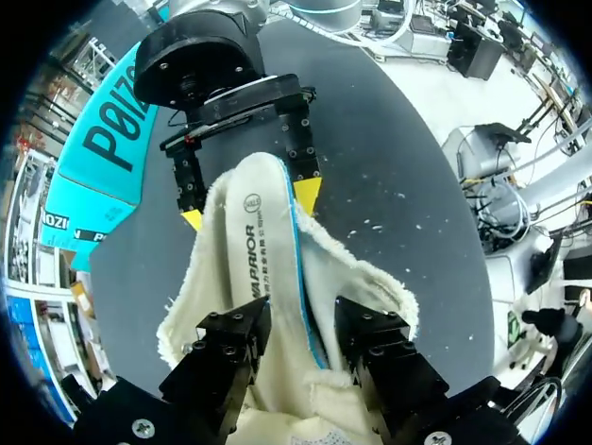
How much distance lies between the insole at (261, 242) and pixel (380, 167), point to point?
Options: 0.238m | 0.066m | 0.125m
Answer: 0.125m
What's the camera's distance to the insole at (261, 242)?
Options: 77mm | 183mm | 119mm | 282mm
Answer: 119mm
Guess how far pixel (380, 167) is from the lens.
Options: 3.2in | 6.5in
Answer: 6.5in
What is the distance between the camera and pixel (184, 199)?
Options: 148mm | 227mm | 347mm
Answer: 148mm
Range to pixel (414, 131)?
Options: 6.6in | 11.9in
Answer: 6.6in
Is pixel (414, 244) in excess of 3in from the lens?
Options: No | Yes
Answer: Yes
